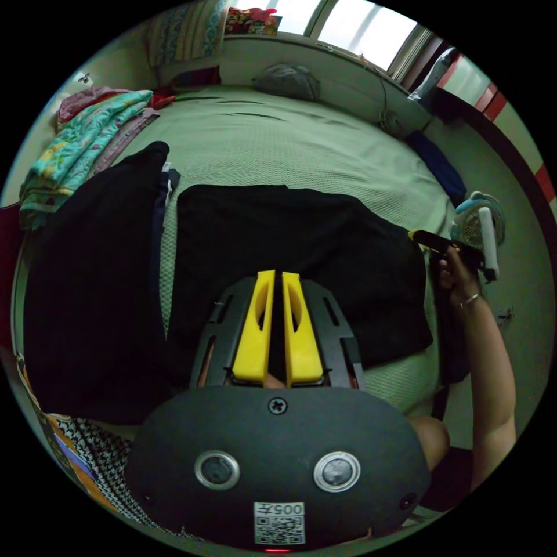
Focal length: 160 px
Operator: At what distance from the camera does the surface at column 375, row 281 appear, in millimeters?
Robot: 321 millimeters
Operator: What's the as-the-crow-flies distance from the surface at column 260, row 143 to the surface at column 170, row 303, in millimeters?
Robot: 510 millimeters
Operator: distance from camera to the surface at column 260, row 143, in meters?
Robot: 0.396 meters
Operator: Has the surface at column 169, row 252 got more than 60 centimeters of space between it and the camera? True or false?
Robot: false
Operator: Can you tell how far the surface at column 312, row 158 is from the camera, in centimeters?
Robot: 42.0 centimeters
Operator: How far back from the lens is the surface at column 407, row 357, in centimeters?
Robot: 30.5 centimeters
